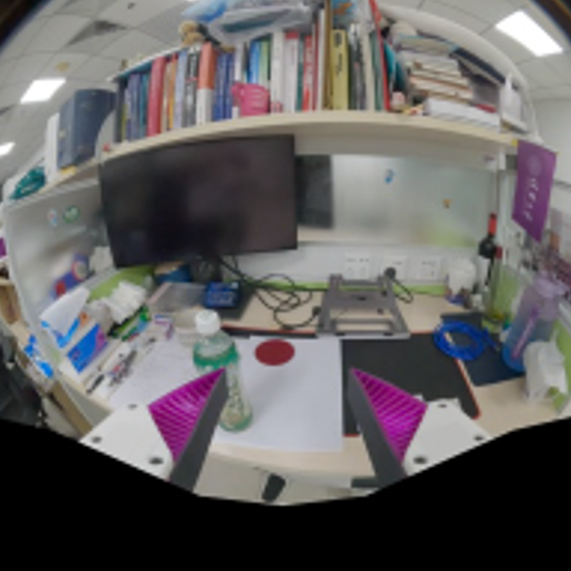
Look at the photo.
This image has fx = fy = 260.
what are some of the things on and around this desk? books, a screen, bottles, cables, tissues, a laptop stand
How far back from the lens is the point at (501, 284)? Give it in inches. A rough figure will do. 20
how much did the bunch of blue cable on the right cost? there's no way to tell its price from the photo.
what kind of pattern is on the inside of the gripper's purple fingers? ridges
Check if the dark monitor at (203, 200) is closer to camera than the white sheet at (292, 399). No
